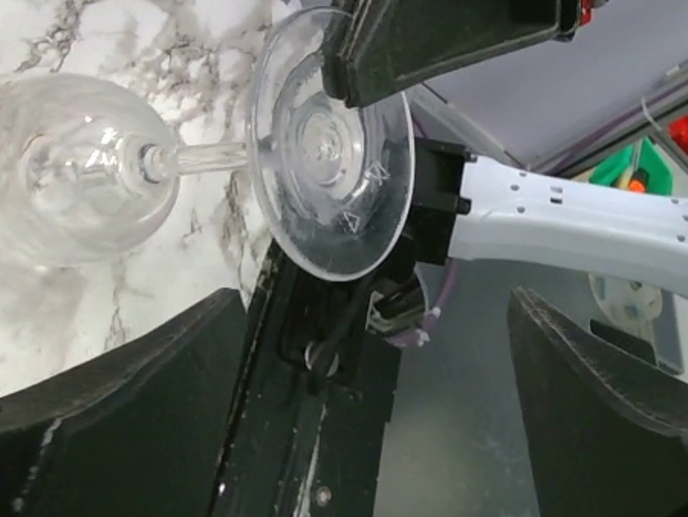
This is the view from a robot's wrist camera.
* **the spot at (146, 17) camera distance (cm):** 49.4
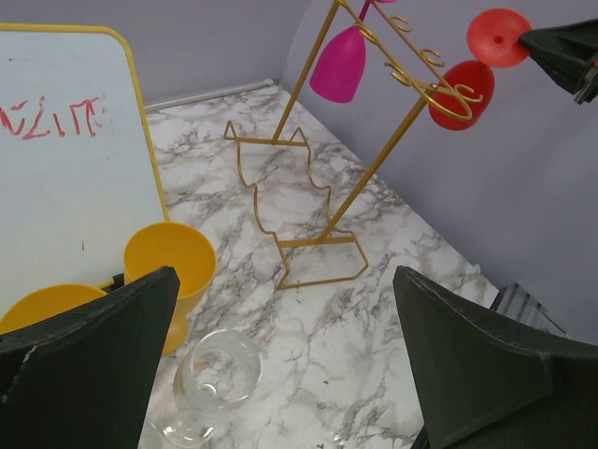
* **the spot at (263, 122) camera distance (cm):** 81.1
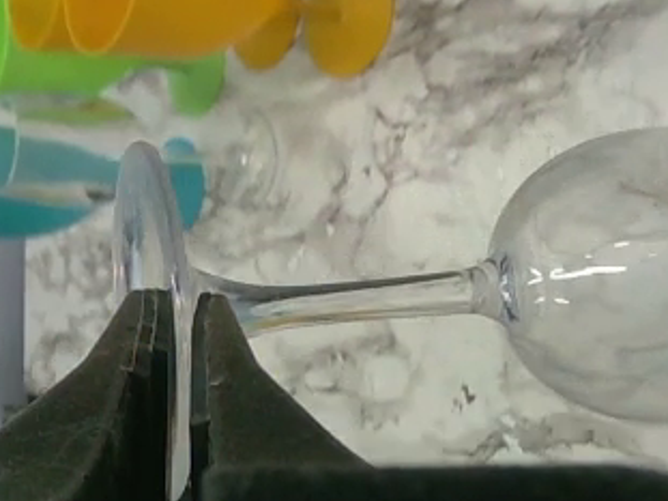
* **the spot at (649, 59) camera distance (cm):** 37.5
